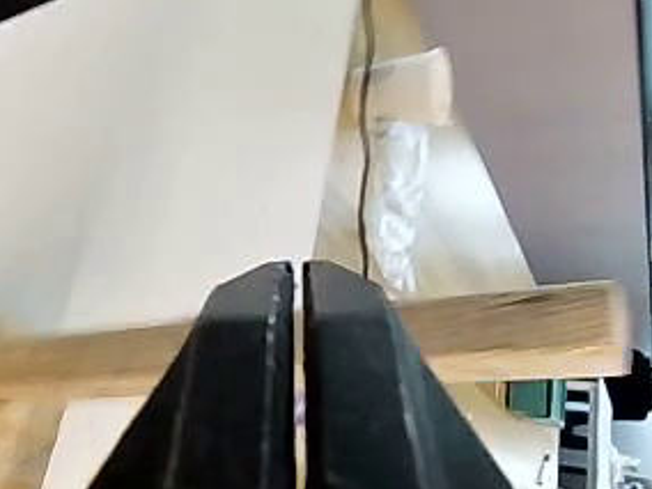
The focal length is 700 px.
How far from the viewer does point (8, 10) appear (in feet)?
0.289

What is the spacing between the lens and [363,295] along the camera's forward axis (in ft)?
0.270

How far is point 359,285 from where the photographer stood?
0.279 ft

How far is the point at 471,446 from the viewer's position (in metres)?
0.068

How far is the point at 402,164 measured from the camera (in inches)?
28.16

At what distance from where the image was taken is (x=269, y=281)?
0.285 feet
